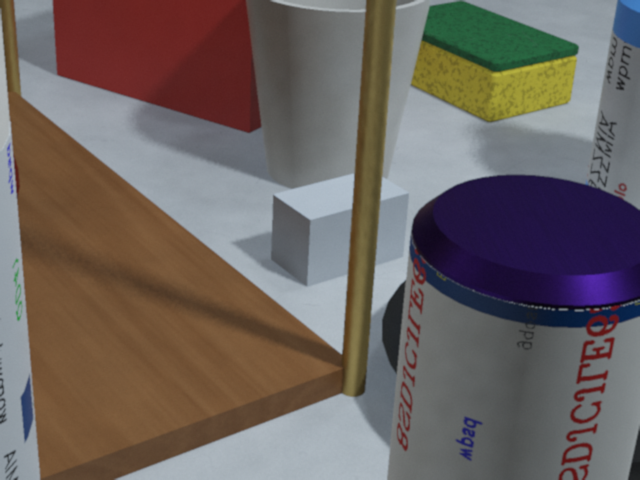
Checking the sponge at column 492, row 63 against the block at column 326, row 227, the one with less depth is the block.
Along the camera's viewing axis, the point at column 444, row 215 is 9.1 in out.
The point at column 398, row 436 appears at a camera distance of 9.8 in.
In this photo, of the point at column 528, row 330 and the point at column 8, row 31, the one closer to the camera is the point at column 528, row 330.
As the crow flies, the sponge at column 492, row 63 to the point at column 528, row 330 is 17.0 in.
In this image, the point at column 445, row 97 is behind the point at column 365, row 411 by roughly 10.6 in.
